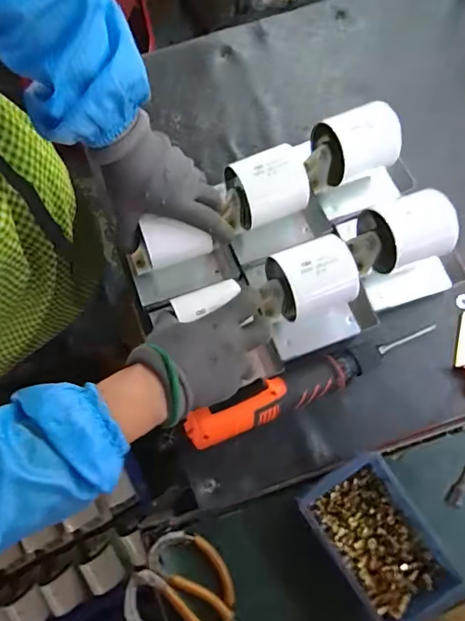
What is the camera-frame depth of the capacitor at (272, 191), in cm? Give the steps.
Opposite edges: (224, 183), (310, 151)
True size across the line of sight: about 10.5 cm
Size in pixels = sqrt((310 - 224)^2 + (183 - 151)^2) = 92 px
Focal length: about 440 px
Distance = focal length * true size / size in pixels = 440 * 10.5 / 92 = 50.2 cm
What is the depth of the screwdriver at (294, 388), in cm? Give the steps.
Opposite edges: (188, 437), (433, 325)
True size across the line of sight: about 30.3 cm
Size in pixels = sqrt((433 - 188)^2 + (437 - 325)^2) = 269 px
Distance = focal length * true size / size in pixels = 440 * 30.3 / 269 = 49.6 cm
